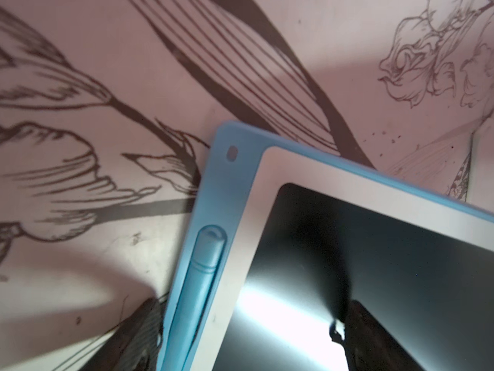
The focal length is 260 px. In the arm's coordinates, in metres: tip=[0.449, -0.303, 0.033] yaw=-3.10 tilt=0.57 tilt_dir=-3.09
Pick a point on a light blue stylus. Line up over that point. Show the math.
Light blue stylus: at (204, 273)
Going straight down, the gripper lands at: (253, 313)
Error right in the picture ≈ -0.014 m
Error up in the picture ≈ 0.022 m
Picture right, in the arm's axes = (cos(yaw), sin(yaw)) = (cos(-3.10), sin(-3.10)) = (-0.999, -0.042)
Picture up, in the arm's axes = (-sin(yaw), cos(yaw)) = (0.042, -0.999)
Move = error right × picture right + error up × picture up = -0.014 × (-0.999, -0.042) + 0.022 × (0.042, -0.999) = (0.015, -0.021) m
Target = tip + move = (0.449, -0.303) + (0.015, -0.021) = (0.464, -0.324) m
Length of the move = √(0.015² + (-0.021)²) = 0.026 m
Lined up before moving (within 0.02 m)? 0.026 ≥ 0.02, so no
